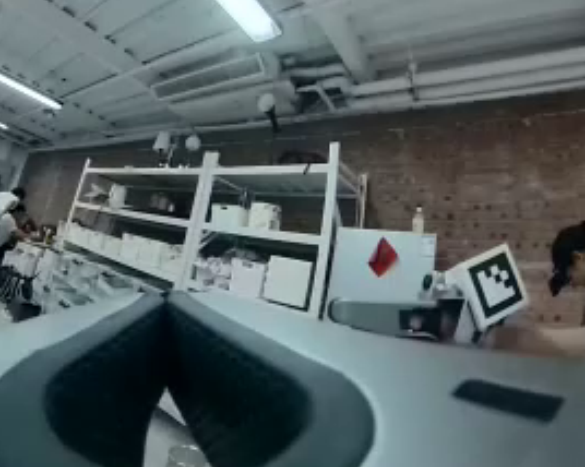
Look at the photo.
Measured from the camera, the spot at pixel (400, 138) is 2.52 m away.
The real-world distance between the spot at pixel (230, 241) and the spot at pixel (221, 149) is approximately 1.13 m.
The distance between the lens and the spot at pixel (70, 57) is 2.51 m.
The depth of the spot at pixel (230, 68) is 2.32 m.
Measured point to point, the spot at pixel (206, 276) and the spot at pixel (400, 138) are 1.72 m apart.
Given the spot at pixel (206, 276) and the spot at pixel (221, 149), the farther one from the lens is the spot at pixel (221, 149).
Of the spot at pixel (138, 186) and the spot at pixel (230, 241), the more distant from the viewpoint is the spot at pixel (138, 186).
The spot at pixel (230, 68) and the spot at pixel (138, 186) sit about 1.91 m from each other.
